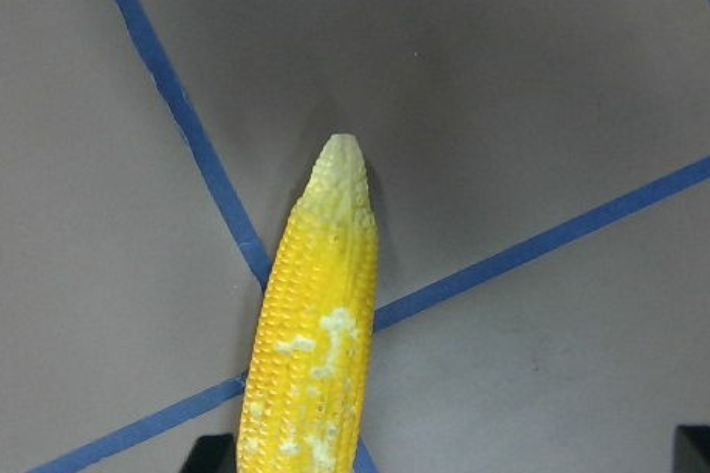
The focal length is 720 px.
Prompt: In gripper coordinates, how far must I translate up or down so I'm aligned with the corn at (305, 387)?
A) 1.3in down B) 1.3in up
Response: A)

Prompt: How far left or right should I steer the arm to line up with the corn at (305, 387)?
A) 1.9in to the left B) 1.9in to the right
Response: A)

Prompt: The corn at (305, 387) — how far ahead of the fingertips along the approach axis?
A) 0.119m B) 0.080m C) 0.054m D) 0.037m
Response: A)

